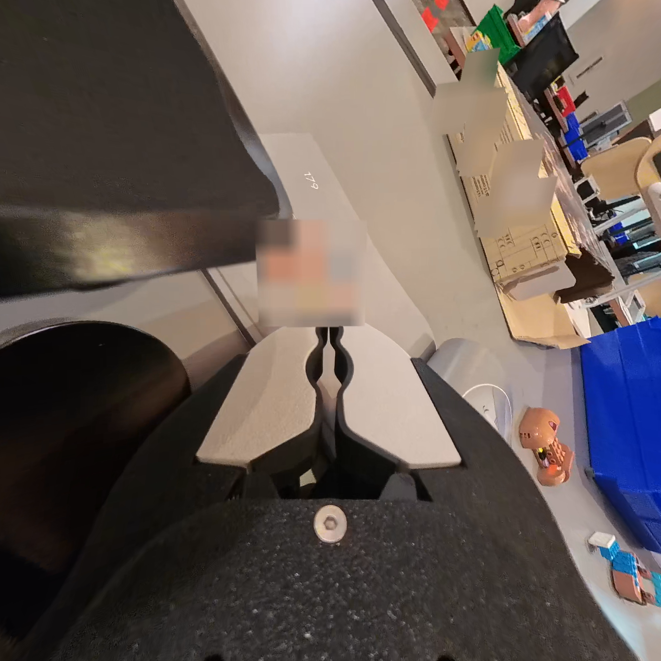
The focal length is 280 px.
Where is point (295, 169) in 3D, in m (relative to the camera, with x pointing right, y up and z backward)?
(-0.024, 0.109, -0.188)

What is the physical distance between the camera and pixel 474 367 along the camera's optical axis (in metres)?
0.188

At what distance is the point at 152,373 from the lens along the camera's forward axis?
10.5cm

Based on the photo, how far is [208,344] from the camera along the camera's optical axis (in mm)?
124

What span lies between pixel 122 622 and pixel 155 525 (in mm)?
15

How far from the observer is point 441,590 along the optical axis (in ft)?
0.140

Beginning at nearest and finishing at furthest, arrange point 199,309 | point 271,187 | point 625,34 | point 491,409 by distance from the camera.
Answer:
1. point 271,187
2. point 199,309
3. point 491,409
4. point 625,34

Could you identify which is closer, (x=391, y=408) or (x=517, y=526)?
(x=517, y=526)

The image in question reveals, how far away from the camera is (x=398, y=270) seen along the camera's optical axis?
0.230m

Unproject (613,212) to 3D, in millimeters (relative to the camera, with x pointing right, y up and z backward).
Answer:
(1740, 725, -1706)

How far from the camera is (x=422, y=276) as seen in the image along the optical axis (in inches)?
9.89

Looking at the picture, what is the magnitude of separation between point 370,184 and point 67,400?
24.4 centimetres

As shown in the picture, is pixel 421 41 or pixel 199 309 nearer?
pixel 199 309

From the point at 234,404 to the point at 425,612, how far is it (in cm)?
5.9

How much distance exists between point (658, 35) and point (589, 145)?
4.397 metres

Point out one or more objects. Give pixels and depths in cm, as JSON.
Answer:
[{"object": "cardboard box", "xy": [528, 268], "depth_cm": 31.5}, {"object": "blue bin", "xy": [629, 411], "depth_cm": 37.6}, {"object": "dark seat", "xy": [71, 411], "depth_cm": 8.9}, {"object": "grey table", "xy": [322, 71], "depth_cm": 24.5}, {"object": "black chair armrest", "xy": [125, 143], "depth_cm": 4.3}, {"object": "closed grey laptop", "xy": [322, 186], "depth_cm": 20.0}]

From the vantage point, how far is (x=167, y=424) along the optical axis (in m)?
0.071

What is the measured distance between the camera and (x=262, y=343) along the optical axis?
0.332ft
